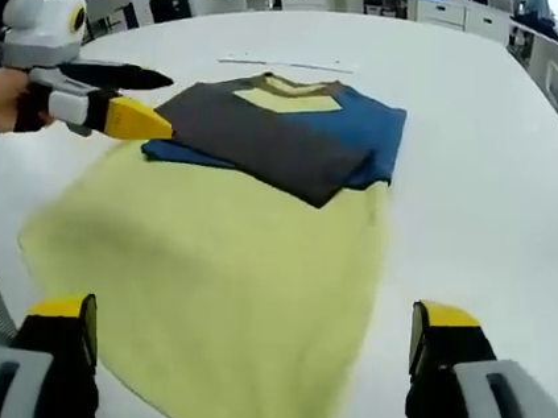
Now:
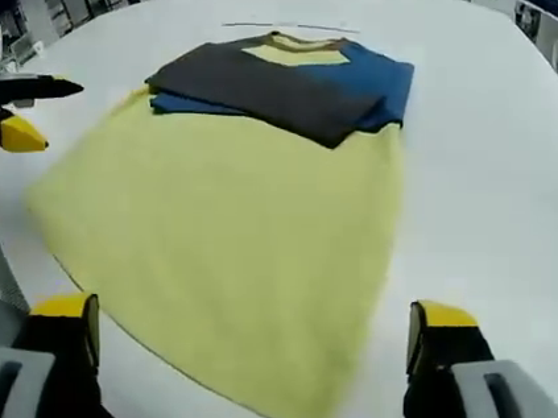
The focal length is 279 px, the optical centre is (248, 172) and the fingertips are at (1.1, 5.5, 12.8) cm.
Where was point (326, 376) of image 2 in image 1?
out of view
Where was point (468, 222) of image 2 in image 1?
[450, 280]
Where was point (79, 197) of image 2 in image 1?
[72, 244]
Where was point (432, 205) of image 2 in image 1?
[414, 265]
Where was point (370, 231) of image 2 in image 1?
[351, 295]
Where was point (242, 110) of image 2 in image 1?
[231, 162]
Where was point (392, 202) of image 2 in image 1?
[375, 265]
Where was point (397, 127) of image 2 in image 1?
[385, 185]
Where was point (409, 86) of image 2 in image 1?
[400, 135]
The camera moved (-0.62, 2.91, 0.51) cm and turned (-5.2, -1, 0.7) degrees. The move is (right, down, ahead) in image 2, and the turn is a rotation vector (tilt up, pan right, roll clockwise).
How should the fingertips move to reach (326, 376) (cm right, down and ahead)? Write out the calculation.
Match in image 1: out of view, so can't triangulate
Depth by eye ≈ 11.3 cm
Right of the camera ≈ 4.1 cm
Down from the camera ≈ 10.7 cm
From the fingertips = (right, down, depth) − fingertips = (4.1, 10.7, 11.3) − (1.1, 5.5, 12.8) = (3.0, 5.2, -1.5) cm
Between the fingers? no
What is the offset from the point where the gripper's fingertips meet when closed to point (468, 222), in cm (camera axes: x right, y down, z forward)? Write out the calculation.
Match in image 1: (450, 280)
Lens distortion: too large to triangulate
Depth by eye ≈ 15.2 cm
Right of the camera ≈ 15.9 cm
Down from the camera ≈ 3.6 cm
From the fingertips = (right, down, depth) − fingertips = (15.9, 3.6, 15.2) − (1.1, 5.5, 12.8) = (14.8, -1.9, 2.4) cm
Between the fingers? no
